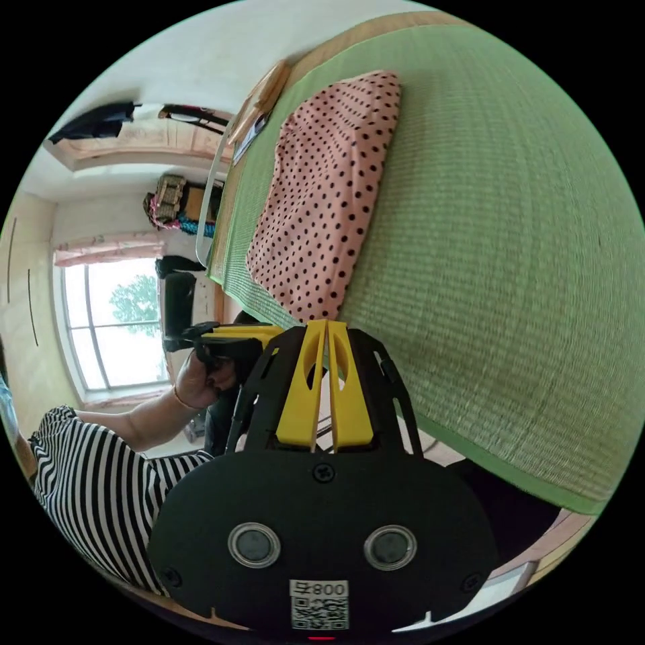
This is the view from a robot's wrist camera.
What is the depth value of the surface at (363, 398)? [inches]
About 3 in.
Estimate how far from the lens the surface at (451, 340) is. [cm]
Estimated at 13 cm.
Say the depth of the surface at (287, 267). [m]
I'd say 0.26 m.
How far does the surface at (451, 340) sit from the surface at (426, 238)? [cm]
Close to 9 cm.
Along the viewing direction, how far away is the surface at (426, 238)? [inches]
About 5 in from the camera.
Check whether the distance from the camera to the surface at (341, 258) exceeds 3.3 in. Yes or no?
yes
